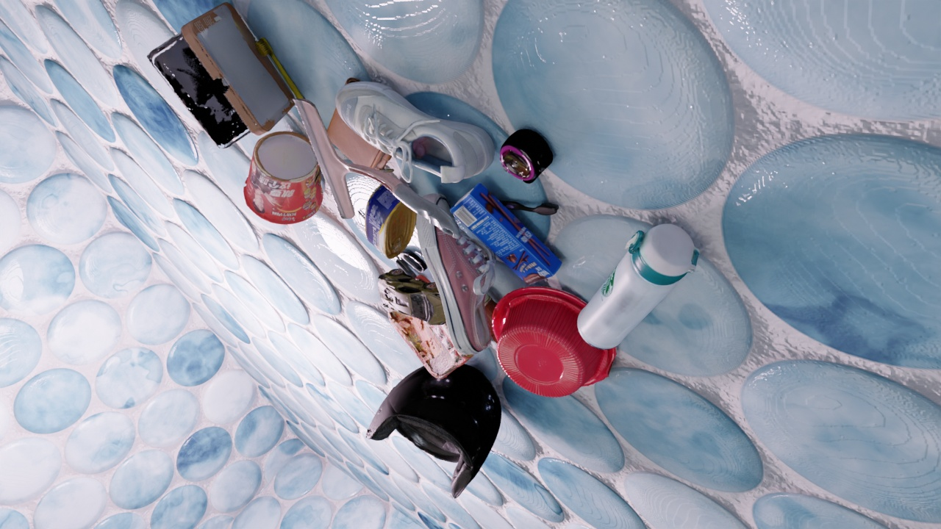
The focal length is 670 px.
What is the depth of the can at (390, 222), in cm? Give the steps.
Opposite edges: (366, 204), (409, 242)
True size parallel to the image plane ≈ 9.1 cm
Size in pixels = sqrt((409 - 366)^2 + (242 - 204)^2) = 57 px
Depth = focal length * true size / size in pixels = 670 * 9.1 / 57 = 107.0 cm
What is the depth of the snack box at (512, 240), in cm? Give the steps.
Opposite edges: (462, 196), (552, 276)
True size parallel to the image plane ≈ 16.5 cm
Size in pixels = sqrt((552 - 462)^2 + (276 - 196)^2) = 120 px
Depth = focal length * true size / size in pixels = 670 * 16.5 / 120 = 92.1 cm
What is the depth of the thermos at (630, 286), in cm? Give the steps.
Opposite edges: (685, 231), (580, 336)
True size parallel to the image plane ≈ 17.6 cm
Size in pixels = sqrt((685 - 580)^2 + (336 - 231)^2) = 148 px
Depth = focal length * true size / size in pixels = 670 * 17.6 / 148 = 79.7 cm
